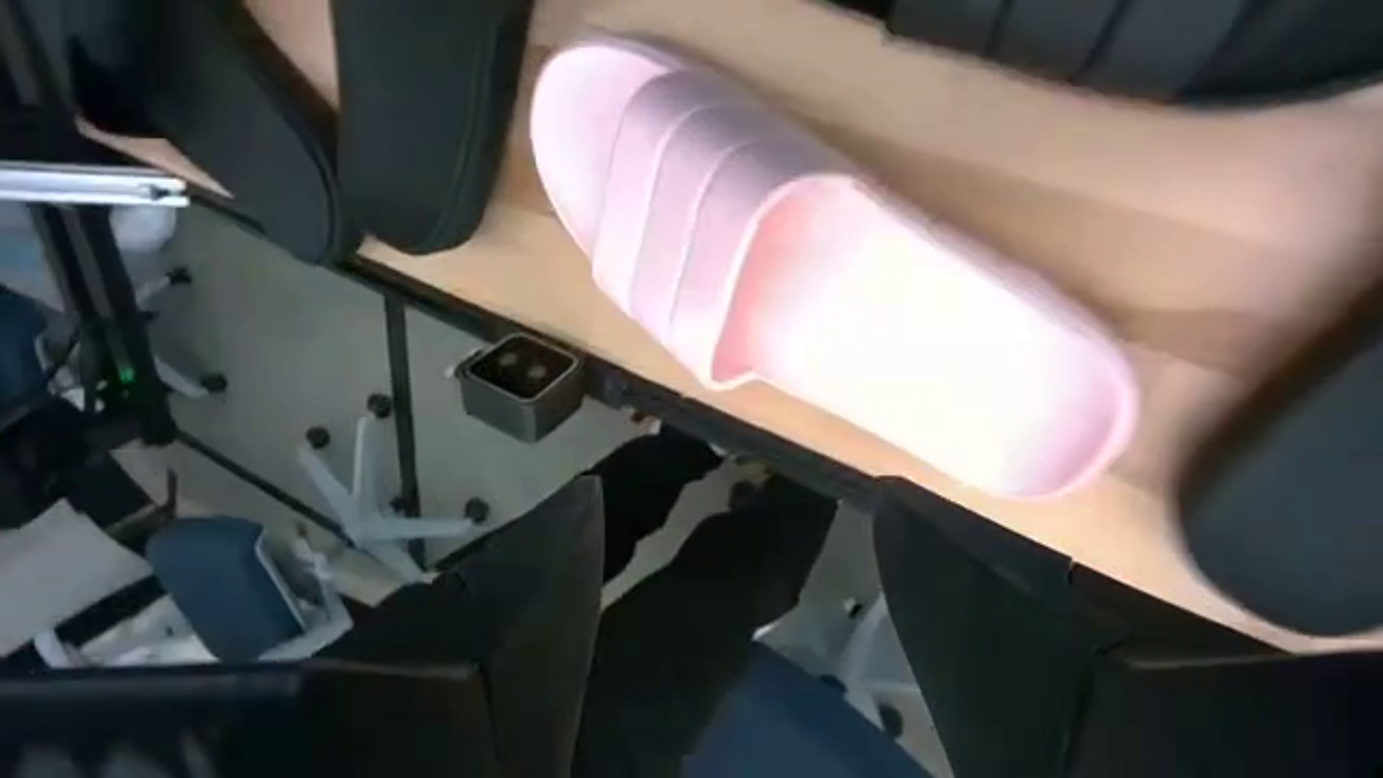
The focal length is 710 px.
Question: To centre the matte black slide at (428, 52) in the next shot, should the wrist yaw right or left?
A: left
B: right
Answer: A

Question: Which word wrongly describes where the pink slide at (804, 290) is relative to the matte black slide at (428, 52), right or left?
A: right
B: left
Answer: B

